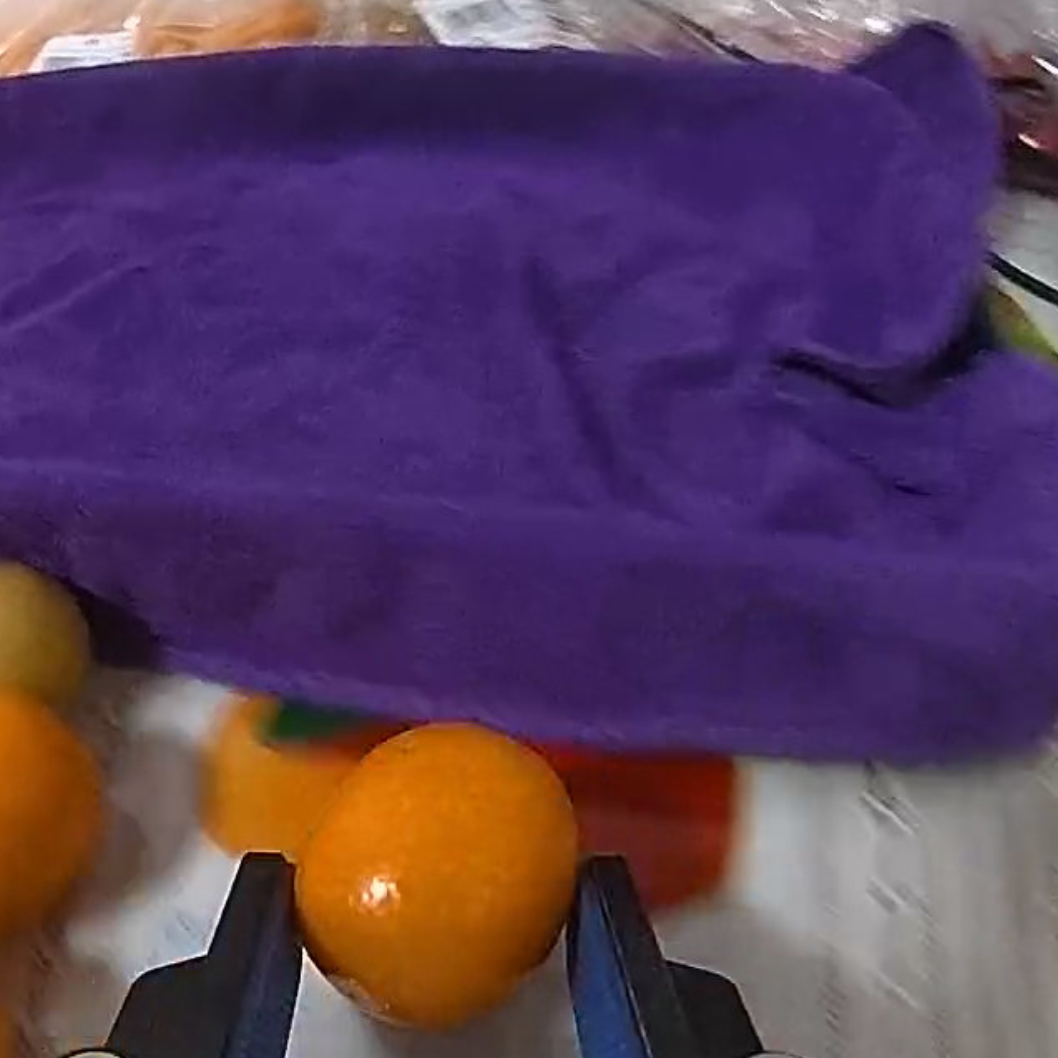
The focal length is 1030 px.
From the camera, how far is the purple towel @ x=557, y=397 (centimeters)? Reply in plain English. The range from the camera to the purple towel @ x=557, y=397 is 19.8cm.
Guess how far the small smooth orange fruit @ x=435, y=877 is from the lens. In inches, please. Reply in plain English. In camera coordinates, the small smooth orange fruit @ x=435, y=877 has a depth of 4.1in.
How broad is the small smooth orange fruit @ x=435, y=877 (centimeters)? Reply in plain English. Side to side, the width of the small smooth orange fruit @ x=435, y=877 is about 2.9cm.
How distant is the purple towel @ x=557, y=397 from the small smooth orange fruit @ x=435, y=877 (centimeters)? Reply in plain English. The vector from the small smooth orange fruit @ x=435, y=877 to the purple towel @ x=557, y=397 has a length of 12.0cm.
